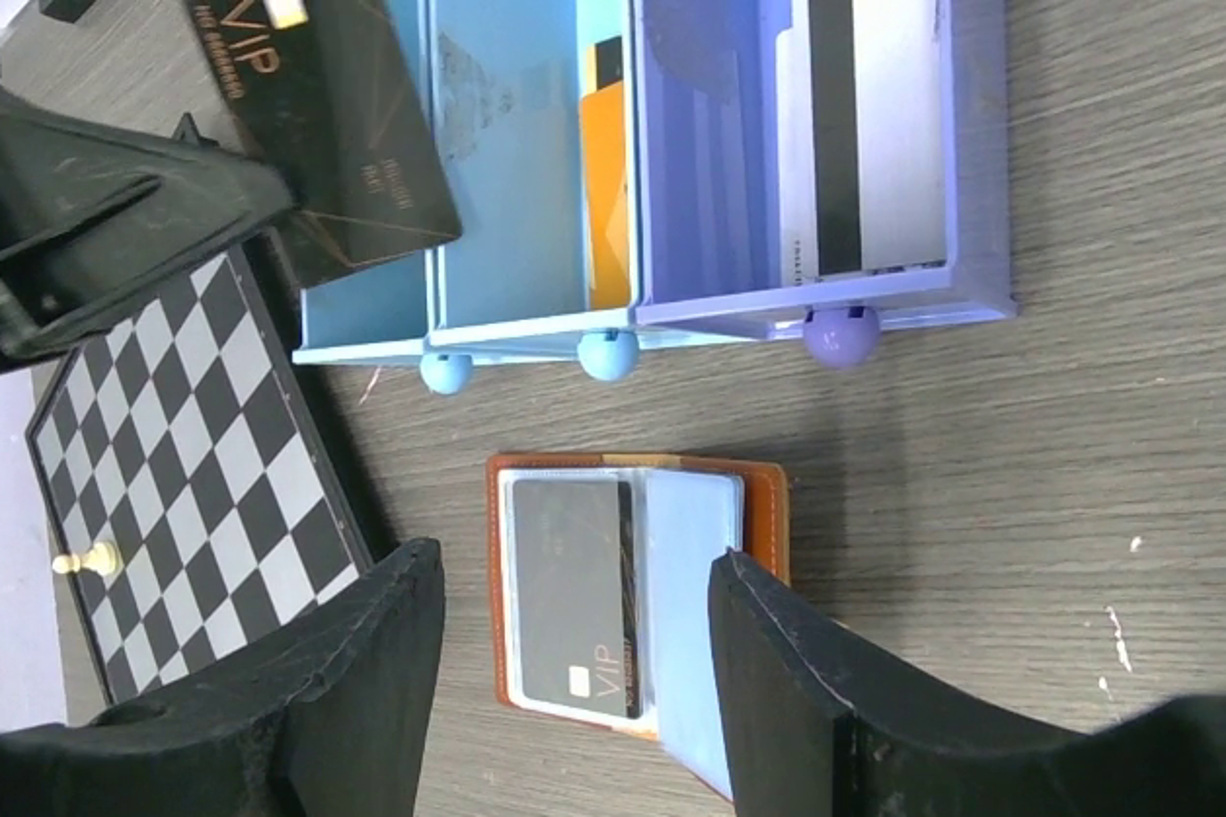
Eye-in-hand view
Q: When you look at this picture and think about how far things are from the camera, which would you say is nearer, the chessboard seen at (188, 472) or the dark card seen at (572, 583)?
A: the dark card
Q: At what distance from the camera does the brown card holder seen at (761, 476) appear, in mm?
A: 231mm
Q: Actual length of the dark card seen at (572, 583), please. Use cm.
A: 8.4cm
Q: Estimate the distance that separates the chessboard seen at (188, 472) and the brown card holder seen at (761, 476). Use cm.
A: 35.9cm
